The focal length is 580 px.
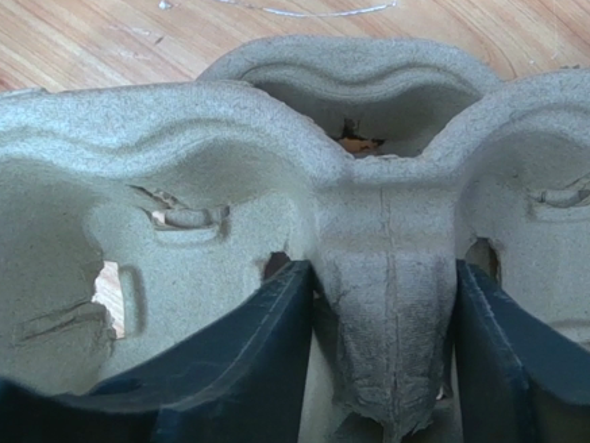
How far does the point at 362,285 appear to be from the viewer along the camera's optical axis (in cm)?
11.8

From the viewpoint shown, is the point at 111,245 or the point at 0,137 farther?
the point at 111,245

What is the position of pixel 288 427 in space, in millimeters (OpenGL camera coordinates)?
(-1, -37, -105)

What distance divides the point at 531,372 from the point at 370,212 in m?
0.052

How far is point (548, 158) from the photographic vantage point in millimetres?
128

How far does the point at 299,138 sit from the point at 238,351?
0.155ft

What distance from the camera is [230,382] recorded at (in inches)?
2.94

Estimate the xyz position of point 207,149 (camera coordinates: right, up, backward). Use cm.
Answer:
(-1.8, 1.5, -12.6)

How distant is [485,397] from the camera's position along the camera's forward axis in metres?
0.081

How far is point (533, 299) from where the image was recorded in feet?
0.487

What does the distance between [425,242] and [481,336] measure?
0.096 ft

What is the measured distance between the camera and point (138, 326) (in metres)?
0.161

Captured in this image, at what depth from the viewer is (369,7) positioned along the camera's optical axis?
0.707 ft

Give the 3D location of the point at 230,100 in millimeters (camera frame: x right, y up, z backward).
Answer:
(-13, 25, -121)

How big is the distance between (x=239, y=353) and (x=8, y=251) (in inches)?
3.22

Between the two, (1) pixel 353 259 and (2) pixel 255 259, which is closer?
(1) pixel 353 259

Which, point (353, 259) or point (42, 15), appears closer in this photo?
point (353, 259)

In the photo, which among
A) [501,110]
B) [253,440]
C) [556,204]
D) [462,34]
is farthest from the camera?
[462,34]

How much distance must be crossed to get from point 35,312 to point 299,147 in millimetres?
81

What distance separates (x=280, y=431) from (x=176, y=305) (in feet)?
0.222

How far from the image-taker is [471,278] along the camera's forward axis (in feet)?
0.394

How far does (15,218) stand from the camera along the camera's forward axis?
145mm

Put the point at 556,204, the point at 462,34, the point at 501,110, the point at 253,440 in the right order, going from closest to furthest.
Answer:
the point at 253,440, the point at 501,110, the point at 556,204, the point at 462,34
